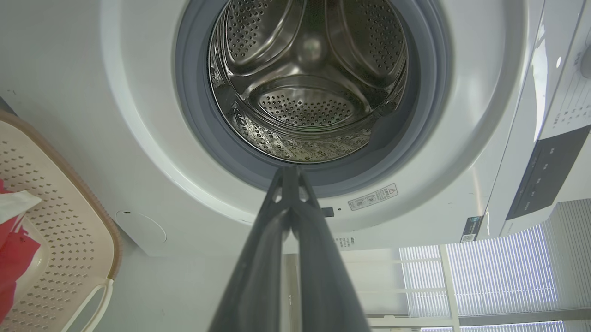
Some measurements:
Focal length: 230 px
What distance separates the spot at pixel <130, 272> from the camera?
It's about 21 in away.
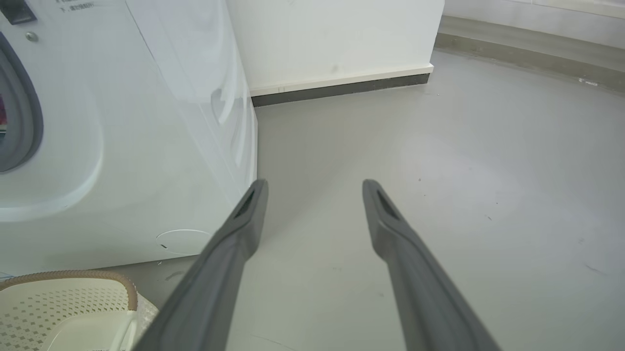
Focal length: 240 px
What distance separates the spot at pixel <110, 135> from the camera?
It's about 10 in away.
